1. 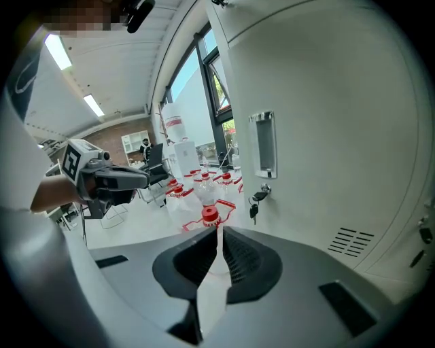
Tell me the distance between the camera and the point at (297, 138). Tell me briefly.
Its depth is about 0.4 ft.
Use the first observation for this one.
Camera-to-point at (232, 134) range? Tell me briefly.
It's about 4.5 ft away.
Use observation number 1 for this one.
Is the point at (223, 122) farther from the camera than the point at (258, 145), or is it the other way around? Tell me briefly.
The point at (223, 122) is more distant.
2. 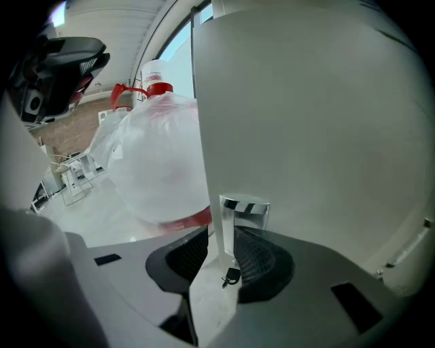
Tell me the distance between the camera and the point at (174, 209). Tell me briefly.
Around 0.6 ft.
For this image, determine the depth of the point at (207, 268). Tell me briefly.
The camera is 0.9 ft from the point at (207, 268).
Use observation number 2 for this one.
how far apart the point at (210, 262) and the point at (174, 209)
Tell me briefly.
Roughly 0.8 ft.
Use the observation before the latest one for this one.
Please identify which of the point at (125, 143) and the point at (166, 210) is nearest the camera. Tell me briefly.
The point at (166, 210) sits closer.
